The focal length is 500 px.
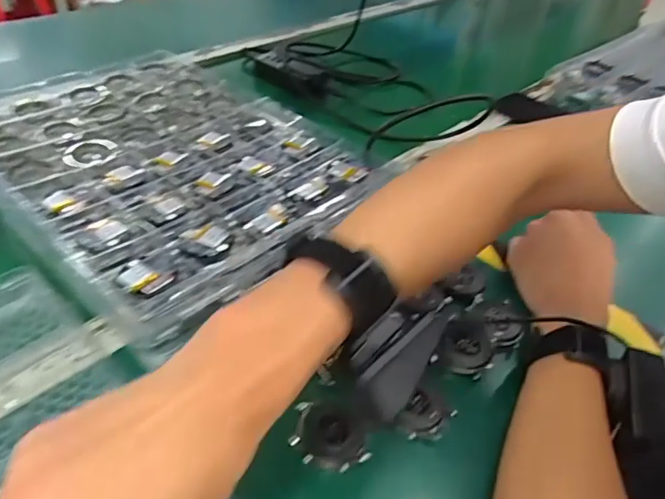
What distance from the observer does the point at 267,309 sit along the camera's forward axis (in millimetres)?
237

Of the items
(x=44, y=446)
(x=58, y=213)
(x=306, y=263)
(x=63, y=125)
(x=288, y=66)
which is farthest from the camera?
(x=288, y=66)

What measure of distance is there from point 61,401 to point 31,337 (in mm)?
62

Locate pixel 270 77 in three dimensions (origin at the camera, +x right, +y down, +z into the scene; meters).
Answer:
(-0.101, -0.276, 0.794)

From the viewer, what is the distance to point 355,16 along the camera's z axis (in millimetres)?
1058

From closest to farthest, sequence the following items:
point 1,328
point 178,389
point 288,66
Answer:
1. point 178,389
2. point 1,328
3. point 288,66

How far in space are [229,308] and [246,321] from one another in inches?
0.54

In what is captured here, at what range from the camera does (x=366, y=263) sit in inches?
10.00

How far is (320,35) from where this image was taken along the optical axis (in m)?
0.980

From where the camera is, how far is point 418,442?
0.345m

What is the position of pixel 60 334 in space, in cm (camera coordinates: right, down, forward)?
(-20.7, 6.4, 37.3)

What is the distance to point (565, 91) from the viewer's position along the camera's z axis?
80.1cm

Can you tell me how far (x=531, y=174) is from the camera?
1.012ft

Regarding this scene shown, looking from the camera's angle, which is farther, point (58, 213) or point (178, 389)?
point (58, 213)

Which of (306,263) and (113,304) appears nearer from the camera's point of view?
(306,263)

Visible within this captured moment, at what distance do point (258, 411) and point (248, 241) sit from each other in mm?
222

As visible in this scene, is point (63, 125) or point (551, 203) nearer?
point (551, 203)

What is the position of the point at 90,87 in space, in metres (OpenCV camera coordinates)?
(-0.312, -0.209, 0.628)

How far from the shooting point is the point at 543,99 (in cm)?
79.4

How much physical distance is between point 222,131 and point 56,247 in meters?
0.228

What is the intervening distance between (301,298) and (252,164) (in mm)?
304

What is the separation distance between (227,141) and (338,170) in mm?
137

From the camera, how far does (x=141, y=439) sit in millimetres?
181
